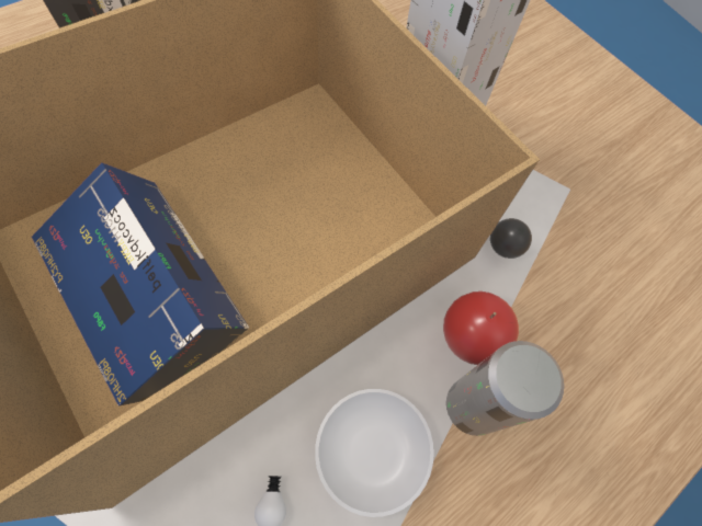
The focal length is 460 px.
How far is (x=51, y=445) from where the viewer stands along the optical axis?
0.34 meters

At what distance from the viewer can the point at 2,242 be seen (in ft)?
1.56

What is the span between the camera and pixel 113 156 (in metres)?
0.49

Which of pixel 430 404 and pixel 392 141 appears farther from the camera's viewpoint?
pixel 392 141

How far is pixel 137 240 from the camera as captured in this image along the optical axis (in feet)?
1.24

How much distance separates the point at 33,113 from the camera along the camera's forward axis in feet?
1.34

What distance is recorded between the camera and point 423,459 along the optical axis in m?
0.39

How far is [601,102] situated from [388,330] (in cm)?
43.5

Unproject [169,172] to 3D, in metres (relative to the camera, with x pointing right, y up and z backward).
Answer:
(-0.198, 0.099, -0.519)

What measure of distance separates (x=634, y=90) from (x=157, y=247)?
633 millimetres

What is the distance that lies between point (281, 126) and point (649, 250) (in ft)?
1.47

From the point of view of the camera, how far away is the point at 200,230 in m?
0.49

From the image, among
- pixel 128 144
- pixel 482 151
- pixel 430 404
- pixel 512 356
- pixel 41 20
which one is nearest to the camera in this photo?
pixel 512 356

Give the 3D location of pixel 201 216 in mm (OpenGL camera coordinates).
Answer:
(-157, 49, -498)

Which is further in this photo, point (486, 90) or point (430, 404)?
point (486, 90)

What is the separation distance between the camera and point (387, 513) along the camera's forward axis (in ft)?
1.21

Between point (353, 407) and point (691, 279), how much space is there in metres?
0.40
